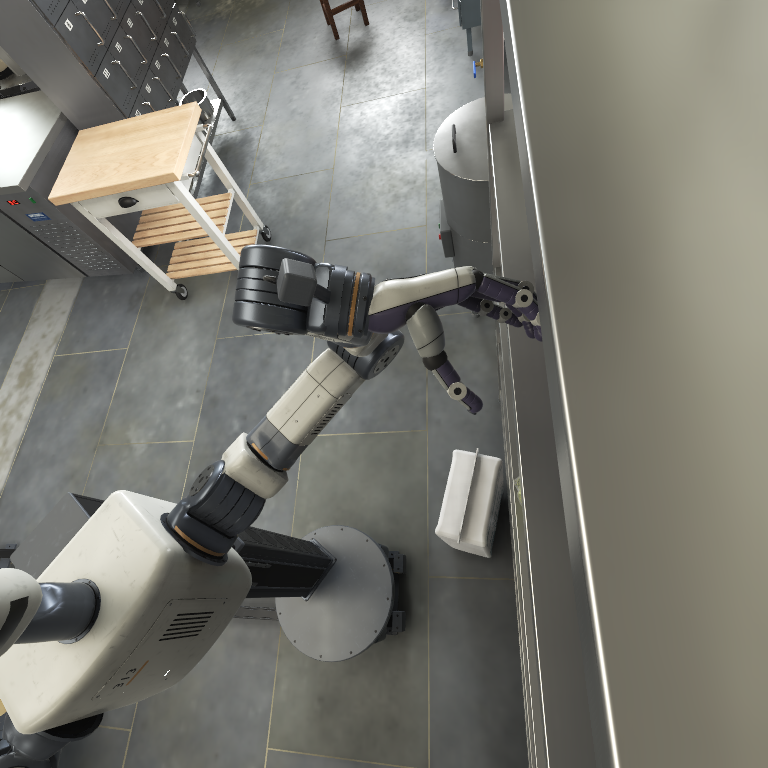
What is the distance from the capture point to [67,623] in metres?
0.574

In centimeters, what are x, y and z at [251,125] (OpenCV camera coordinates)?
(-101.0, -197.1, 341.9)

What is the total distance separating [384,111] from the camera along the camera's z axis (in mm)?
3098

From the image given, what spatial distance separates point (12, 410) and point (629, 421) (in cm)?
356.1

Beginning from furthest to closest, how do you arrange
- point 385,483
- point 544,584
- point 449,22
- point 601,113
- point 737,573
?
point 449,22 > point 385,483 > point 544,584 > point 601,113 > point 737,573

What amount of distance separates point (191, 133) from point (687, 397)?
2.387 m

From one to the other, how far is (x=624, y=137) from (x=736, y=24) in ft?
0.299

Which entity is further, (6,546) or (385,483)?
(6,546)

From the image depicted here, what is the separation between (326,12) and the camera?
11.617 feet

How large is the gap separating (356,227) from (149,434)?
1.676 metres

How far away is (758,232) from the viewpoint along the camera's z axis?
0.180m

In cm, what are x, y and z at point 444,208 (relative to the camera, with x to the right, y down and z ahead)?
(23.5, -68.3, 174.5)

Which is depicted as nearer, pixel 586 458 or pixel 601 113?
pixel 586 458

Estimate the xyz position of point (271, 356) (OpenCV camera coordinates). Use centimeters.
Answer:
(-61.9, -15.1, 246.8)

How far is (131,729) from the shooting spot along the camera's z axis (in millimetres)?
1855

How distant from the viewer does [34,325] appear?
121.07 inches

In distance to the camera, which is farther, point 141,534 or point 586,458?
point 141,534

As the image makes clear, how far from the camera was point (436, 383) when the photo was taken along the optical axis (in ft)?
7.081

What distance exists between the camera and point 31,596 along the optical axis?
465 millimetres

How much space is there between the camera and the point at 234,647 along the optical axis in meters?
1.887

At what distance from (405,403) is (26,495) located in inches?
85.77

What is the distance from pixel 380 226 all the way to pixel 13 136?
203.5cm

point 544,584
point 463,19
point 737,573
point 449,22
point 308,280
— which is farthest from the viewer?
point 449,22
